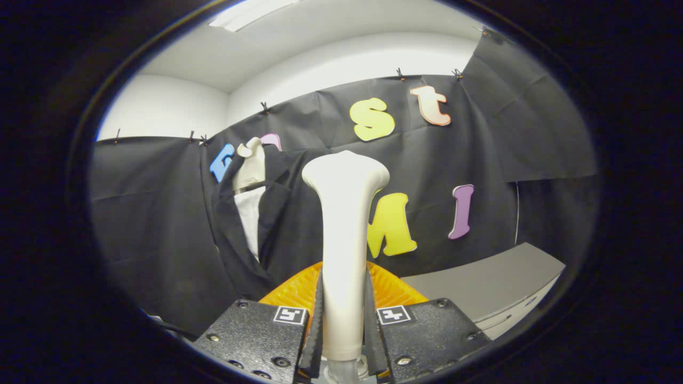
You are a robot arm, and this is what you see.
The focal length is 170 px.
[request] Say whether the surface at (346, 125) sits closer to the lens than the black jacket at pixel (283, 224) does.
(A) Yes
(B) No
[reply] B
[request] Say whether the cream-white garment steamer at pixel (344, 229) sits closer to the lens than the surface at (444, 260) does.
(A) Yes
(B) No
[reply] A
[request] Say whether the surface at (333, 289) sits closer to the lens than the surface at (418, 235) does.
(A) No
(B) Yes
[reply] B
[request] Say whether the surface at (348, 143) sits closer to the lens than the surface at (293, 283) does.
(A) No
(B) Yes
[reply] A
[request] Please report the distance between the lens and the surface at (437, 237).
(A) 3221mm
(B) 1137mm
(C) 1914mm
(D) 676mm
[reply] D
[request] Could you tell me how far apart the black jacket at pixel (283, 224) and the surface at (437, 237) really are?
(A) 1270mm
(B) 659mm
[reply] B
